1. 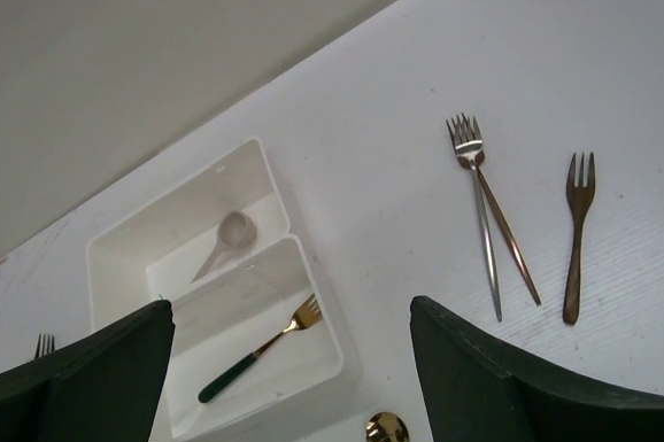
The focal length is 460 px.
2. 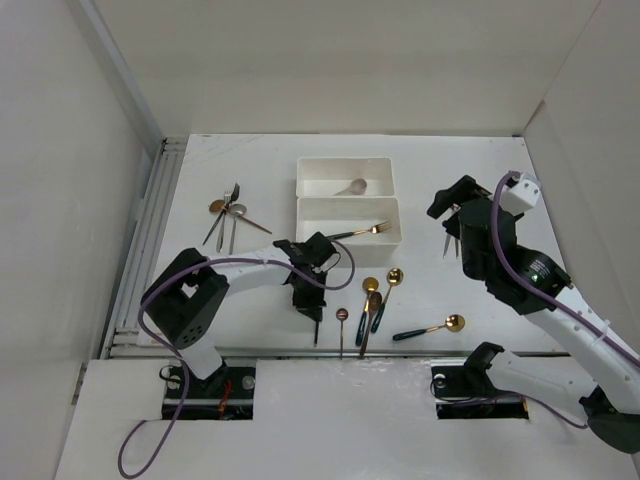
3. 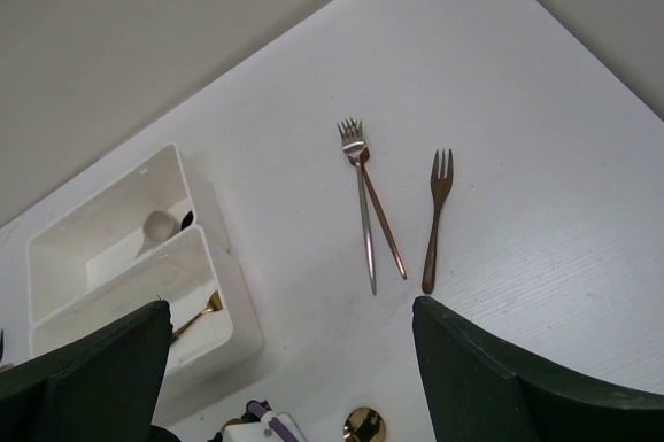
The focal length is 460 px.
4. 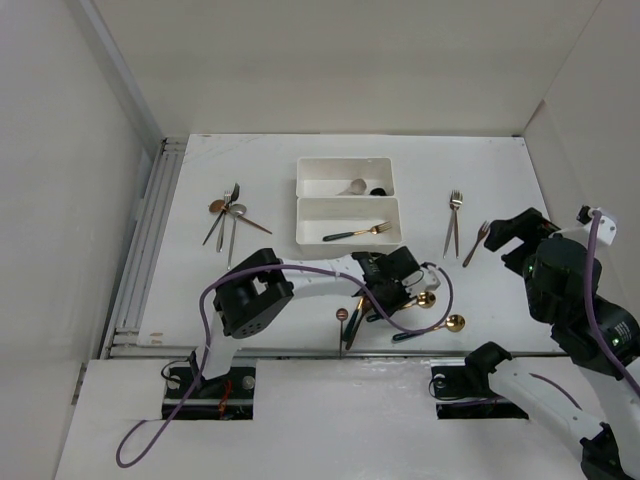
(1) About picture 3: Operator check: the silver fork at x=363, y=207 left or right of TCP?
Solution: Right!
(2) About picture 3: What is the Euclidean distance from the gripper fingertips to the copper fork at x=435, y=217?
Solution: Looks like 36.7 cm.
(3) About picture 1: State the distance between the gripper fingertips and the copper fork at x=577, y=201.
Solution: Looks like 37.5 cm.
